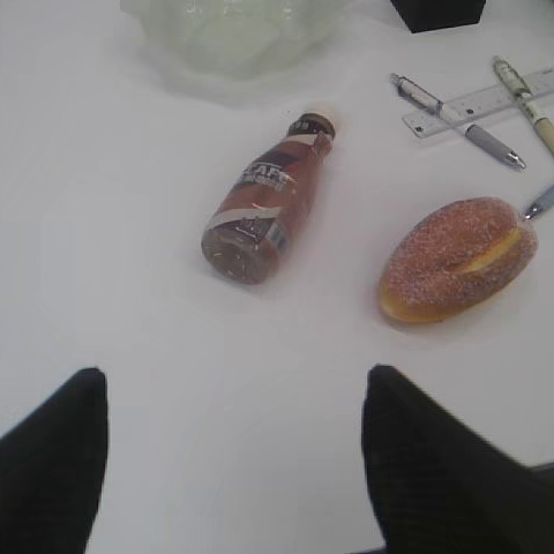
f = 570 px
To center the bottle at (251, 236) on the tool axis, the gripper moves 13 mm right and 45 mm down.
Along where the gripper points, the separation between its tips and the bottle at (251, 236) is 247 mm.
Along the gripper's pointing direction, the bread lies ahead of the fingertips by 230 mm.
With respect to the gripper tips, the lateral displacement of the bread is 149 mm right.
